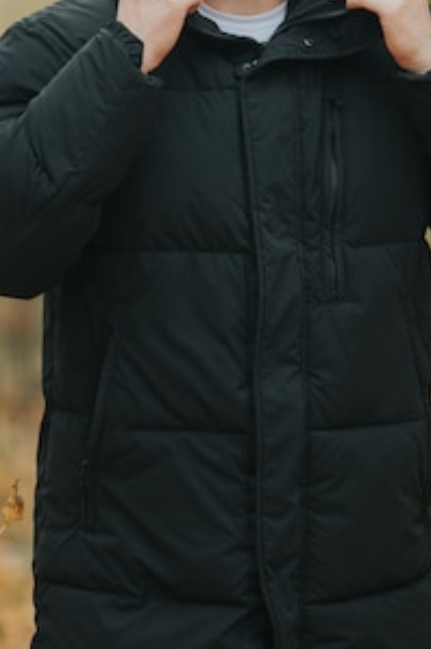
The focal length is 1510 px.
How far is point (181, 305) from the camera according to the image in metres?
2.25

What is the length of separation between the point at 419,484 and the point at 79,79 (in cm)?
83

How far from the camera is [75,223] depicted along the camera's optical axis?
2.14 metres

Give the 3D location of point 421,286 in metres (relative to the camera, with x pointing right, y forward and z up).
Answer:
(0.33, 2.41, 0.06)

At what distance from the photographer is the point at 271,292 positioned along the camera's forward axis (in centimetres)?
223

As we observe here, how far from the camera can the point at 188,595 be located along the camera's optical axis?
225 centimetres

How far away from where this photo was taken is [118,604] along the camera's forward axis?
228 centimetres

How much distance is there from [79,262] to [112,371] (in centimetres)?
19

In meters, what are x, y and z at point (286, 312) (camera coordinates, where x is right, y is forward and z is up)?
(0.10, 2.24, 0.02)

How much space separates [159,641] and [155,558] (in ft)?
0.38

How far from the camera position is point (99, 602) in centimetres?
228

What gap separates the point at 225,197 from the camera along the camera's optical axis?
7.40ft

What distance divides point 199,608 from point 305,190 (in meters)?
0.63

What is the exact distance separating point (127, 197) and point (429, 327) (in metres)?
0.55

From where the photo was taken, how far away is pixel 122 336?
2266mm

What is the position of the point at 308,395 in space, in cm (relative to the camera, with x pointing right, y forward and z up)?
(14, 225, -10)

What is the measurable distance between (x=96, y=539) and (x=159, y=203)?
19.9 inches

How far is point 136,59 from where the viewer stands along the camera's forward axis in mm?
2152
